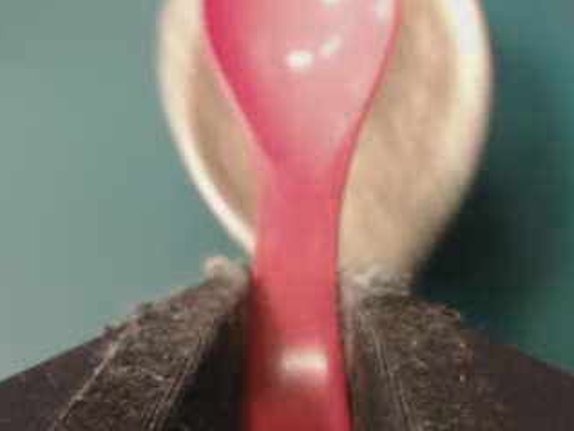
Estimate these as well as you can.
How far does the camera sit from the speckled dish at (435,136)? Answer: Approximately 21.9 centimeters.
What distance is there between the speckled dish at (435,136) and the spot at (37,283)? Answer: Approximately 9.0 centimeters.
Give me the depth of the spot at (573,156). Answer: Approximately 24.4 centimeters.
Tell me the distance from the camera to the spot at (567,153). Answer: Approximately 24.4 centimeters.
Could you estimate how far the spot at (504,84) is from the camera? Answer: Approximately 25.8 centimeters.
